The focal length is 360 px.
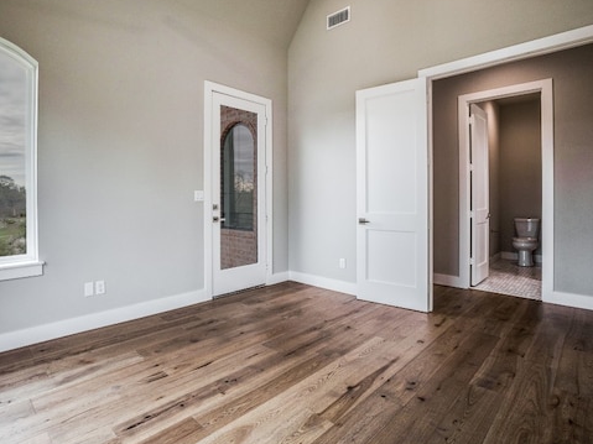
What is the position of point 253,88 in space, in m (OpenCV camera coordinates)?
(-0.56, -1.70, 4.42)

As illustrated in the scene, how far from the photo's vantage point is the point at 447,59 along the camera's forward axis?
3.64 meters

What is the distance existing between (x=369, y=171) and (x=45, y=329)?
3.50m

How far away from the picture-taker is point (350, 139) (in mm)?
4379

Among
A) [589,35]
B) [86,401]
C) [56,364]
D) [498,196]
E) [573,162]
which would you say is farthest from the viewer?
[498,196]

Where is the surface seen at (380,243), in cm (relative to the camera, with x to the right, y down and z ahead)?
(91, 23, 409)

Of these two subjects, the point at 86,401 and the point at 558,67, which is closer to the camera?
the point at 86,401

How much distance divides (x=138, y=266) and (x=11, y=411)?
1.60 metres

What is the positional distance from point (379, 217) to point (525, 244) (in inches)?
140

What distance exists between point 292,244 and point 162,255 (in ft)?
6.42

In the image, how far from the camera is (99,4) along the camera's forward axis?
2.93 meters

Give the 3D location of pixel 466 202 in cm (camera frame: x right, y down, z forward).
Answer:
(210, -26, 477)

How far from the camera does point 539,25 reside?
3229 millimetres

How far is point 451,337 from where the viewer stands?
10.5ft

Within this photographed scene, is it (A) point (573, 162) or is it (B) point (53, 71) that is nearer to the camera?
(B) point (53, 71)

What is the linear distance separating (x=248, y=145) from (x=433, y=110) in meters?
2.54

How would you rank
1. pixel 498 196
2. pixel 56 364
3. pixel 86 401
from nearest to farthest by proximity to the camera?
pixel 86 401
pixel 56 364
pixel 498 196

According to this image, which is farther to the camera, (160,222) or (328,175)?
(328,175)

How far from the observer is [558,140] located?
417cm

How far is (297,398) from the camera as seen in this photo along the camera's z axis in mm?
2178

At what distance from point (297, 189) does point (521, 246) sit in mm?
3953

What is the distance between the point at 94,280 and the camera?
3062 millimetres

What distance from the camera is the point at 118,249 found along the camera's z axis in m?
3.21
